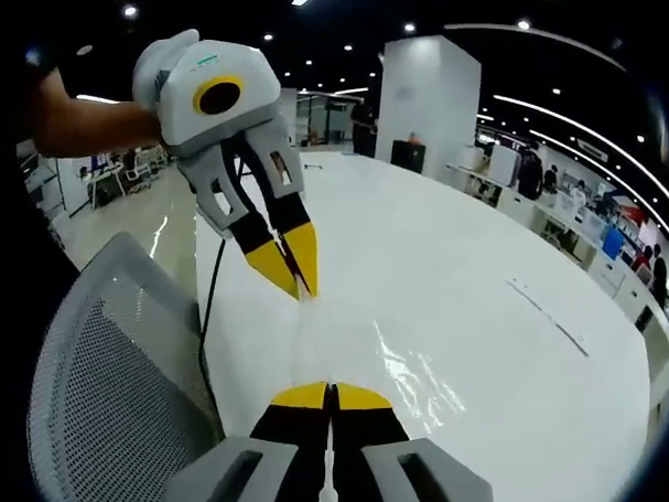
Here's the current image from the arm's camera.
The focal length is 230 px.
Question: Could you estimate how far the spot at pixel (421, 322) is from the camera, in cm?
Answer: 31.0 centimeters

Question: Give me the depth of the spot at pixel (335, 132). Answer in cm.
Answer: 524.4 centimeters

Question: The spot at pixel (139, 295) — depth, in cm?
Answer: 21.2 centimeters

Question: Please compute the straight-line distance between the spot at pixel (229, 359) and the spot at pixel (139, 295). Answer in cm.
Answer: 14.4 centimeters

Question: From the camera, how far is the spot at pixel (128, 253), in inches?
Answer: 8.4 inches

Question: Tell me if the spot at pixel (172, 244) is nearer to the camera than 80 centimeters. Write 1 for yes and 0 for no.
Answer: 0

